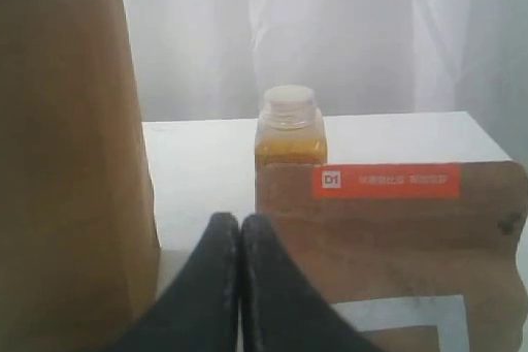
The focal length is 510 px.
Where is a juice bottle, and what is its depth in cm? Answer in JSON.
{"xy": [290, 128], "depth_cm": 36.8}
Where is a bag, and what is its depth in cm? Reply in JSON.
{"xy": [33, 241], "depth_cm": 27.2}
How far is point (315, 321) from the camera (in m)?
0.07
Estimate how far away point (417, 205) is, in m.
0.23
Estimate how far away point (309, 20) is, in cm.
76.9
